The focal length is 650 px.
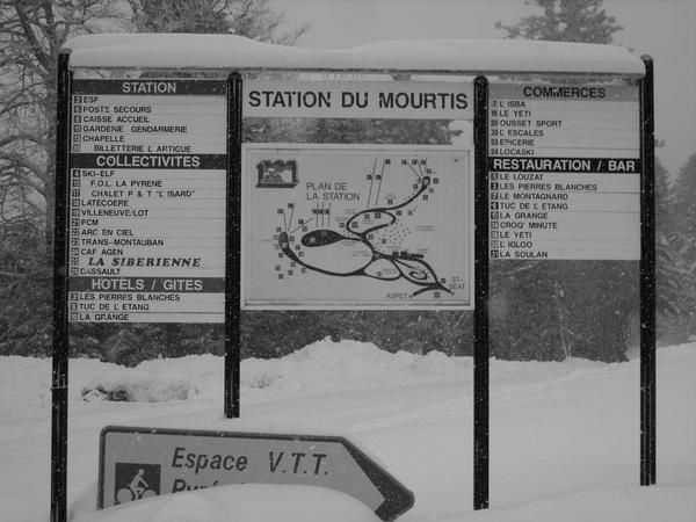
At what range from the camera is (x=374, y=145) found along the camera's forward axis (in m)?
4.95

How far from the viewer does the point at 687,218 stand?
4919 centimetres

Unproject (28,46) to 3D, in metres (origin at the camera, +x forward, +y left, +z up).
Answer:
(18.88, 9.33, 6.25)

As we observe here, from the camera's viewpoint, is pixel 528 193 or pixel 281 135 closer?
pixel 528 193

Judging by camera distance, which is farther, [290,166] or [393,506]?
[290,166]

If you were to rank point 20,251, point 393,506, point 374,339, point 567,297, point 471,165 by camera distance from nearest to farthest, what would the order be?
point 393,506
point 471,165
point 20,251
point 374,339
point 567,297

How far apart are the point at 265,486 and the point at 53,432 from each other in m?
1.68

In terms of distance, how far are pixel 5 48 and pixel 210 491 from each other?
18794 mm

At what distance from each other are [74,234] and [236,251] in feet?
4.08

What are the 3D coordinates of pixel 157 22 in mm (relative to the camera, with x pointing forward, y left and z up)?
(20484, 6047, 7554)

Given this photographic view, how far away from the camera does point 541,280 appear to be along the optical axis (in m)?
28.9

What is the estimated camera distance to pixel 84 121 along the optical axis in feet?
16.0

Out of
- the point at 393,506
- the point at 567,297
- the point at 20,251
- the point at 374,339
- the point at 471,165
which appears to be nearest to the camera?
the point at 393,506

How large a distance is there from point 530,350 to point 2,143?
906 inches

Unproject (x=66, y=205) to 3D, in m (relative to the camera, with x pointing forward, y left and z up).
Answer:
(4.80, 2.09, 0.41)

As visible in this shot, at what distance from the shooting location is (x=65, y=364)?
467 cm

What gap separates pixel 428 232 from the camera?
500 centimetres

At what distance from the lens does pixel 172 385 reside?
12.9m

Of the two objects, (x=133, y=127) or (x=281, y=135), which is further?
(x=281, y=135)

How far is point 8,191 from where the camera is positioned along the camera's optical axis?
702 inches

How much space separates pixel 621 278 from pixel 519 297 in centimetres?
481

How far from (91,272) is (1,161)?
1716cm

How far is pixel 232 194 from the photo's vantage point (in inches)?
190
